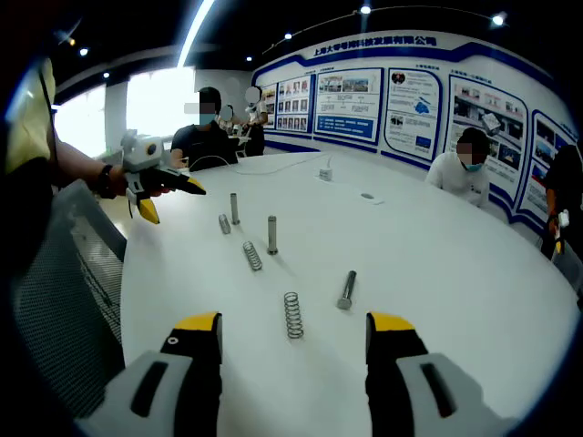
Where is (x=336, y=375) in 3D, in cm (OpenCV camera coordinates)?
(3.8, 13.7, 13.1)

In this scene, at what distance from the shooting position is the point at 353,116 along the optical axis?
2.205 metres

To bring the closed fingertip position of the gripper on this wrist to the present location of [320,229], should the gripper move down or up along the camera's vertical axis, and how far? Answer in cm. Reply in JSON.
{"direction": "up", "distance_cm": 5.2}

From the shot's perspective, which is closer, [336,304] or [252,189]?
[336,304]

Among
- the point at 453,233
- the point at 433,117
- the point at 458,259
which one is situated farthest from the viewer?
the point at 433,117

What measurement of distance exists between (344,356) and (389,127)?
2.400 meters

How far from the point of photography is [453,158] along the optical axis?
2.791 ft

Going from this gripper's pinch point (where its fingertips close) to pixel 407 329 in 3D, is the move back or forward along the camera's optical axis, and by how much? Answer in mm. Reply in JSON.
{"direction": "back", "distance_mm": 54}

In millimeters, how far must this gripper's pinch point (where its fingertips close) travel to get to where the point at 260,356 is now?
74

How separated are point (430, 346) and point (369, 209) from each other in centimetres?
35.3

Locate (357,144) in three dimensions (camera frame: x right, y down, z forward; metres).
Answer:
(0.846, -1.083, 2.340)

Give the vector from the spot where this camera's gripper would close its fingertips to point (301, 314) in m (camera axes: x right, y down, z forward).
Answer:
(0.004, 0.037, 0.069)

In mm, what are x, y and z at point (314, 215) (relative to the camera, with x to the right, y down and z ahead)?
(42, -19, 405)

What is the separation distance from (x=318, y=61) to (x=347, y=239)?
3.239 m

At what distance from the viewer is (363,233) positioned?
13.81 inches

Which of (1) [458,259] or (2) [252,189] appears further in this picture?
(2) [252,189]

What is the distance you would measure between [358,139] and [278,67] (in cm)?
246.7

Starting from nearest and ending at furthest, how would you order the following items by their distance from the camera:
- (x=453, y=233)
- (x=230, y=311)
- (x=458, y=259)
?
(x=230, y=311) < (x=458, y=259) < (x=453, y=233)

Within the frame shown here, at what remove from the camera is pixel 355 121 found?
2210mm

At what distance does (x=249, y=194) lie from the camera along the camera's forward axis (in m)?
0.487

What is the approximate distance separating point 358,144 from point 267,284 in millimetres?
2548

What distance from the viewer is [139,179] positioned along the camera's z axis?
24.5 cm

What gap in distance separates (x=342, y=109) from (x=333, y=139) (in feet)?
1.630

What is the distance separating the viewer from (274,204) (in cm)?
44.0

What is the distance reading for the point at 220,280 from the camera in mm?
227

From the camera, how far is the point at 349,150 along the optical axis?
248.0cm

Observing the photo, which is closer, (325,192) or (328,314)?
(328,314)
